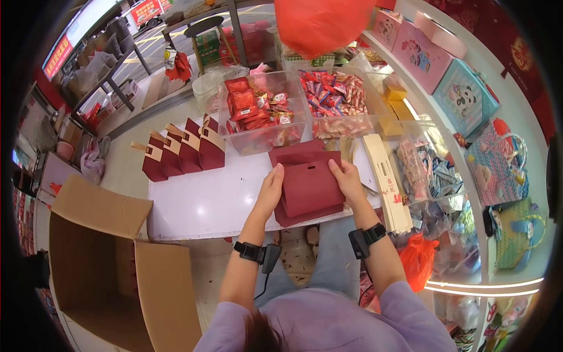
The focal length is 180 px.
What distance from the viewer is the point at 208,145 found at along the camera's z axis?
532 mm

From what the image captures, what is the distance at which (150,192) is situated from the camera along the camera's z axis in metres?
0.55

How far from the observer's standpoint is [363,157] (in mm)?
578

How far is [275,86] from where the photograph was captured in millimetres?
1138

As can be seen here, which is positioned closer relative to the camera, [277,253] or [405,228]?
[277,253]

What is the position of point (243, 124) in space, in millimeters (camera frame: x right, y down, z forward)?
(-135, -162, 528)

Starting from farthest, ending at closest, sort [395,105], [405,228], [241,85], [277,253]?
[395,105], [241,85], [405,228], [277,253]

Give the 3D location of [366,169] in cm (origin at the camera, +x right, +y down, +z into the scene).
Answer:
(26.8, -2.7, 56.5)

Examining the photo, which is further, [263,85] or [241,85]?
[263,85]

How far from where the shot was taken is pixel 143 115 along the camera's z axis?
56.29 inches

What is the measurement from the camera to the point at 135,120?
139.3 centimetres

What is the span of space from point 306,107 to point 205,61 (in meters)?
1.92

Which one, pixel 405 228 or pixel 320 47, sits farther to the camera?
pixel 320 47

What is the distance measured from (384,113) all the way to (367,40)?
0.71m

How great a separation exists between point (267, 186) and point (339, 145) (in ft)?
0.98

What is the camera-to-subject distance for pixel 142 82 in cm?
167.2

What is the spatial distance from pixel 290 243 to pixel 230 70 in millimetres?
1032

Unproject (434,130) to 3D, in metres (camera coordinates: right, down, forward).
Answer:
(0.676, -0.215, 0.600)

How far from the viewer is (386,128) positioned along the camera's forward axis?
54.0cm

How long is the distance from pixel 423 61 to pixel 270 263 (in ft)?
3.21

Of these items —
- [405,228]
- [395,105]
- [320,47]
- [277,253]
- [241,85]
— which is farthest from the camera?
[320,47]

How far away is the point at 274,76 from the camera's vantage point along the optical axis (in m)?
1.06

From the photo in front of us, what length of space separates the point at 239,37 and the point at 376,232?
1527 millimetres
